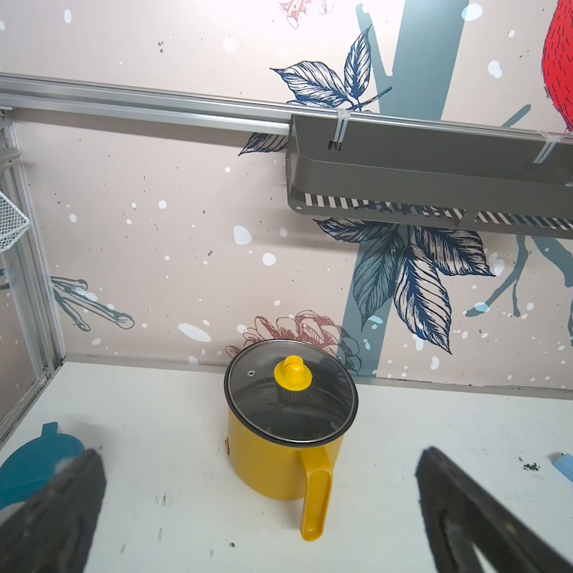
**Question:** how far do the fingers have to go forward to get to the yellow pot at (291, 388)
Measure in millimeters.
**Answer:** 235 millimeters

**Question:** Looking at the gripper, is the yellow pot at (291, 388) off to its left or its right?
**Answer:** Right

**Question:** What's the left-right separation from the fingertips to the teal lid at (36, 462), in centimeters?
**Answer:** Left by 23.9 centimeters

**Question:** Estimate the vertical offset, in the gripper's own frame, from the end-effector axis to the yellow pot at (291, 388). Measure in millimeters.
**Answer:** Down by 203 millimeters

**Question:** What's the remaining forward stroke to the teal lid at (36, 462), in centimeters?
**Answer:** 16.3 centimeters

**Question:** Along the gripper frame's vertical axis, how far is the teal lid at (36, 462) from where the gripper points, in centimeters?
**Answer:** Down by 23.2 centimeters

